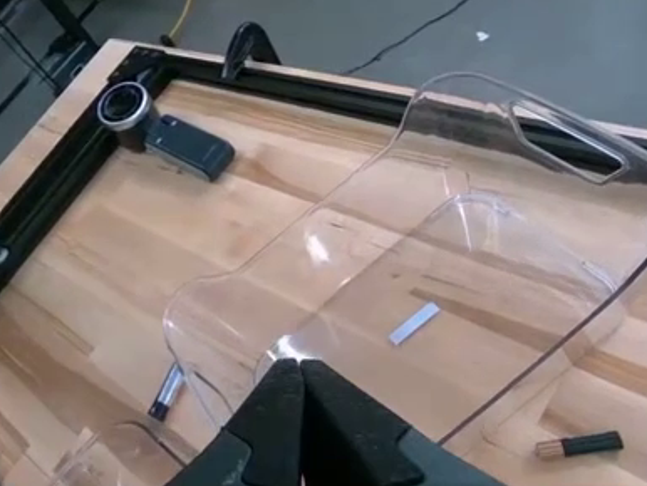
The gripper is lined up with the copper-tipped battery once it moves 18.5 cm to the right and 13.0 cm down.
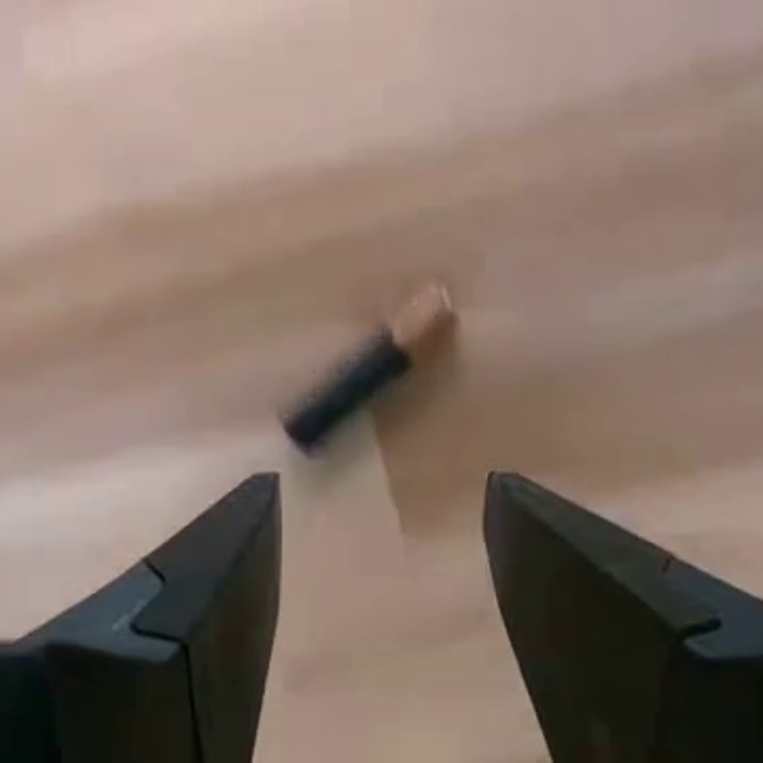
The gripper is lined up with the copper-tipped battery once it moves 0.7 cm to the right and 1.1 cm up.
